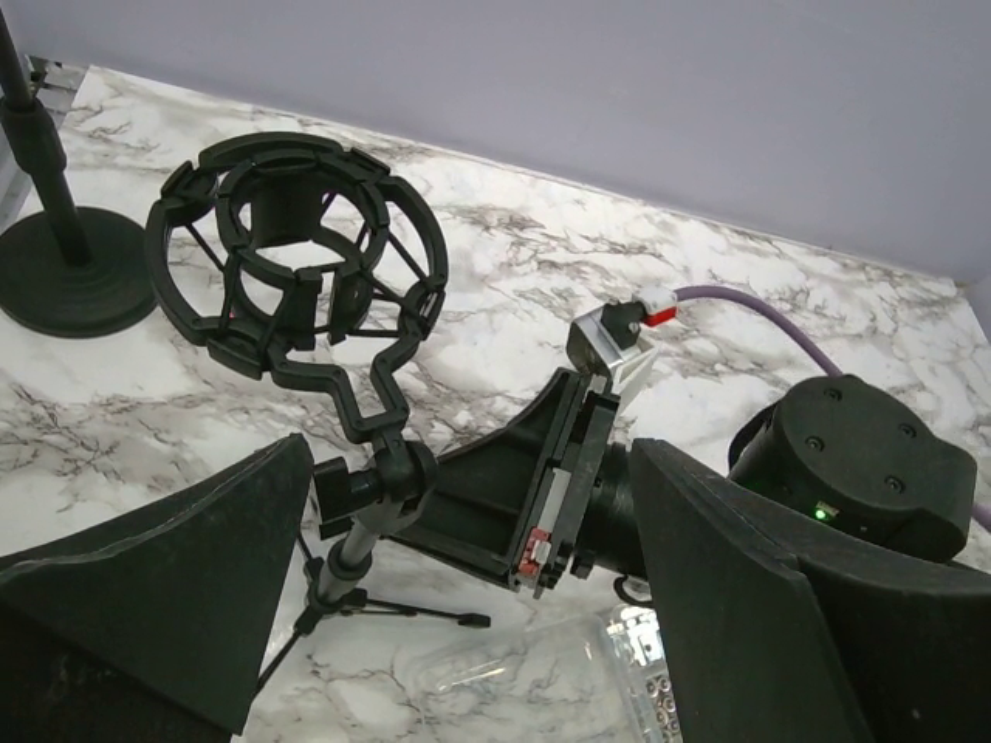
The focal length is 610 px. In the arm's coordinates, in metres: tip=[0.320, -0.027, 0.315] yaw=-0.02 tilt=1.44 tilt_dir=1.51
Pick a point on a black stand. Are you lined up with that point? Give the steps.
Black stand: pixel (73, 274)
Spot straight below the gripper: (332, 640)
Offset right in the image ≈ -0.215 m
Offset up in the image ≈ 0.224 m
Image right, in the arm's axes = (cos(yaw), sin(yaw)) = (cos(-0.02), sin(-0.02)) = (1.000, -0.020)
Image up, in the arm's axes = (-sin(yaw), cos(yaw)) = (0.020, 1.000)
Move = offset right · image right + offset up · image up = -0.215 · (1.000, -0.020) + 0.224 · (0.020, 1.000) = (-0.211, 0.228) m
New position = tip + move = (0.320, -0.027) + (-0.211, 0.228) = (0.109, 0.201) m
Distance to move = √((-0.211)² + 0.228²) = 0.311 m
Lined up (within 0.02 m)? 0.311 ≥ 0.02, so no
